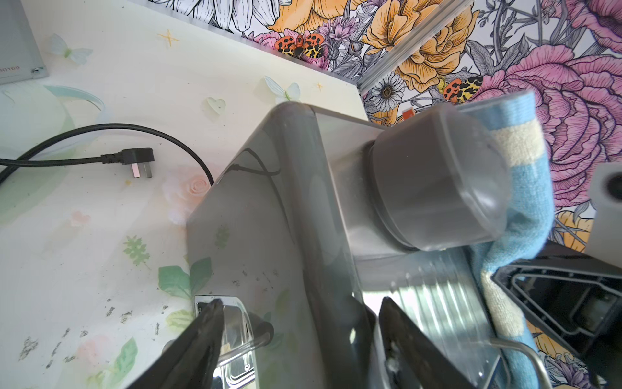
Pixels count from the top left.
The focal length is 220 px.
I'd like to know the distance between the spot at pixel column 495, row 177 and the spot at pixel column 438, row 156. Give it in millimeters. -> around 30 millimeters
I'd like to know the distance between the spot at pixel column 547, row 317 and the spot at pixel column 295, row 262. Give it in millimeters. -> around 203 millimeters
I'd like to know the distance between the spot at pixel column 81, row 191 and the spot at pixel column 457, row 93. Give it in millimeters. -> around 829 millimeters
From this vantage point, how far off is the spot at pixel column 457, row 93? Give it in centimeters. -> around 61.9 centimeters
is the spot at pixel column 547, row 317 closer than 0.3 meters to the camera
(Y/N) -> Y
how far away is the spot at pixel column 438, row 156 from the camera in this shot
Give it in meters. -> around 0.100 meters
